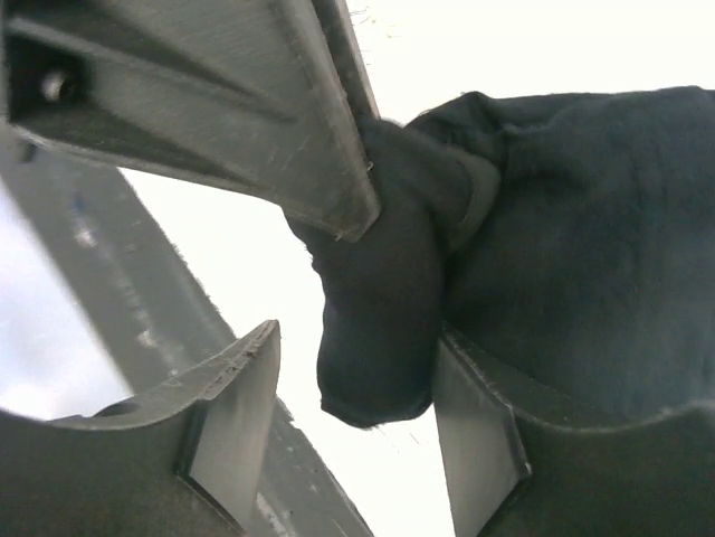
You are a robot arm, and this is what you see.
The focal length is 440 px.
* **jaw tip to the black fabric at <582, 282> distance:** 0.072 metres
